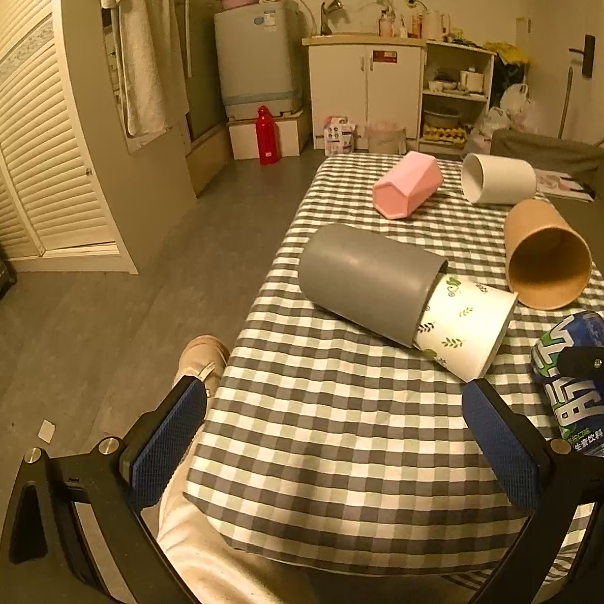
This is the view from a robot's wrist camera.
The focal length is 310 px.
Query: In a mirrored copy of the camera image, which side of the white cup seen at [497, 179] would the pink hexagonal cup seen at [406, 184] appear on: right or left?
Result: Right
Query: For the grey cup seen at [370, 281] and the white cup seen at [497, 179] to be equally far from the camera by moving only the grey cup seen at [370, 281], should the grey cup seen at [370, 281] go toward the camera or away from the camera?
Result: Away from the camera
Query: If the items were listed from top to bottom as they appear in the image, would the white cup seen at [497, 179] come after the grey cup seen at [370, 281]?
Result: No
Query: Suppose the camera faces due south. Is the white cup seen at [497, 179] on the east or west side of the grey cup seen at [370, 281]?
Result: West
